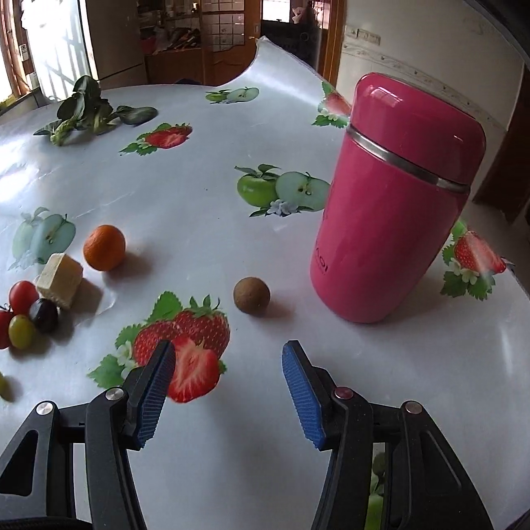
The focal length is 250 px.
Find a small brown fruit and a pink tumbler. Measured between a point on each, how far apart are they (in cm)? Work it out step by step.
Small brown fruit: at (251, 295), depth ≈ 14.3 cm
Pink tumbler: at (412, 153), depth ≈ 6.2 cm
Gap across the image ≈ 7.4 cm
Depth gap = 14.3 - 6.2 = 8.1 cm
Total distance = √(gap across the image² + depth gap²) = √(7.4² + 8.1²) = 11.0 cm
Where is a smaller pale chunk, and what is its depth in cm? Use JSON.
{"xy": [61, 277], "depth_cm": 15.3}
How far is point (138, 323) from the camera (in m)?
0.16
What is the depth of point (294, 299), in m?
0.16
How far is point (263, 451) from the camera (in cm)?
10.7
